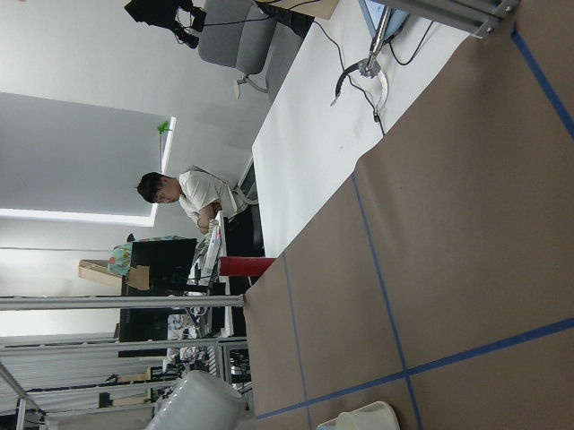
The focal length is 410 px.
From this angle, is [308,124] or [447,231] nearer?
[447,231]

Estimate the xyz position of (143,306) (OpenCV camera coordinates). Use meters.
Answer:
(-0.463, 0.300, 1.332)

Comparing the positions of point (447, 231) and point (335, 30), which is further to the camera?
point (335, 30)

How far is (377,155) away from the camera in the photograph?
0.779 meters

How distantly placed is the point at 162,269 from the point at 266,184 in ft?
3.015

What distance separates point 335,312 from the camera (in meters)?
0.890

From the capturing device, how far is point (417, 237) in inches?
26.31

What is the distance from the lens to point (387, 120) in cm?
93.7

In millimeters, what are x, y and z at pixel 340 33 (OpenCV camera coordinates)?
(146, -504, 1158)

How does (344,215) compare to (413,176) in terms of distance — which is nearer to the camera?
(413,176)

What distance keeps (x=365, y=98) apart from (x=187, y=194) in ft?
6.099

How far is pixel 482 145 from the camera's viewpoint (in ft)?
1.841

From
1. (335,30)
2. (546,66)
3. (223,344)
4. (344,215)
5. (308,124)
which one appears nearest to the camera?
(546,66)

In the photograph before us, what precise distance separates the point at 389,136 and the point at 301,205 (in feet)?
1.965

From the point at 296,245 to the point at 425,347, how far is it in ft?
1.665

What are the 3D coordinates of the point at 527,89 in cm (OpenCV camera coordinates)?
(29.1, -15.2, 50.3)

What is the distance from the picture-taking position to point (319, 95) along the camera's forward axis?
1254mm

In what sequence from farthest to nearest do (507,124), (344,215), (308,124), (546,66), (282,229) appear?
(282,229)
(308,124)
(344,215)
(507,124)
(546,66)

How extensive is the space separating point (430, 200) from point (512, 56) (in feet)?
0.740

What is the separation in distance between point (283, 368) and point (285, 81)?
0.983 m

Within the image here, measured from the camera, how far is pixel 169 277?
224.8 cm

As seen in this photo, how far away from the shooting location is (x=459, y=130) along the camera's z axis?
599mm

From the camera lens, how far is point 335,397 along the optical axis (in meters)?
0.871
